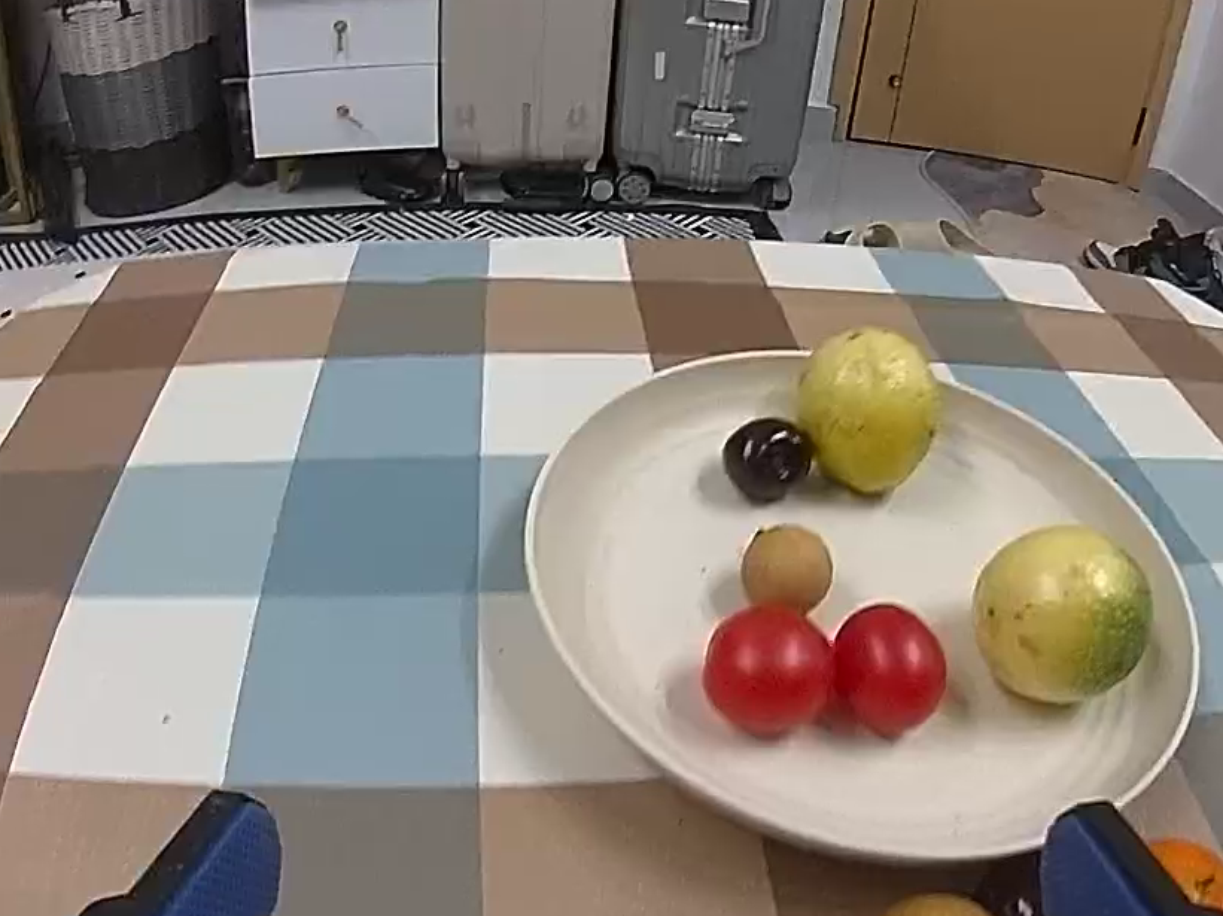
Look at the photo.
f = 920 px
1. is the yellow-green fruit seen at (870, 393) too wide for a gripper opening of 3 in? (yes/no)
no
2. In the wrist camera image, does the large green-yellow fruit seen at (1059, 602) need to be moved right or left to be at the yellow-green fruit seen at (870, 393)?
left
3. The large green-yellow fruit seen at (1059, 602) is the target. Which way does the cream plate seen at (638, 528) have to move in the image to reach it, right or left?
right
